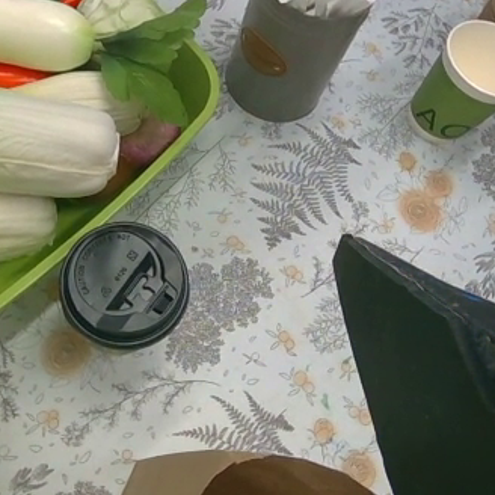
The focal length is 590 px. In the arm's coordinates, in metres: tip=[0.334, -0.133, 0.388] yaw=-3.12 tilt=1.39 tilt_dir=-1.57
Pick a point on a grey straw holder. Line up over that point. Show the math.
Grey straw holder: pixel (287, 55)
Spot straight below the gripper: (113, 426)
Error right in the image ≈ 0.135 m
Error up in the image ≈ 0.295 m
Image right, in the arm's axes = (cos(yaw), sin(yaw)) = (cos(-3.12), sin(-3.12)) = (-1.000, -0.022)
Image up, in the arm's axes = (-sin(yaw), cos(yaw)) = (0.022, -1.000)
Move = error right · image right + error up · image up = 0.135 · (-1.000, -0.022) + 0.295 · (0.022, -1.000) = (-0.129, -0.298) m
Goal = tip + move = (0.334, -0.133) + (-0.129, -0.298) = (0.205, -0.431) m
Distance to move = √((-0.129)² + (-0.298)²) = 0.325 m
Lined up before the move (within 0.02 m)? 0.325 ≥ 0.02, so no
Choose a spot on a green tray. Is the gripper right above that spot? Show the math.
Green tray: pixel (192, 73)
Spot straight below the gripper: (113, 426)
Error right in the image ≈ 0.055 m
Error up in the image ≈ 0.297 m
Image right, in the arm's axes = (cos(yaw), sin(yaw)) = (cos(-3.12), sin(-3.12)) = (-1.000, -0.022)
Image up, in the arm's axes = (-sin(yaw), cos(yaw)) = (0.022, -1.000)
Move = error right · image right + error up · image up = 0.055 · (-1.000, -0.022) + 0.297 · (0.022, -1.000) = (-0.048, -0.298) m
Goal = tip + move = (0.334, -0.133) + (-0.048, -0.298) = (0.286, -0.431) m
Distance to move = √((-0.048)² + (-0.298)²) = 0.302 m
Lined up (within 0.02 m)? 0.302 ≥ 0.02, so no
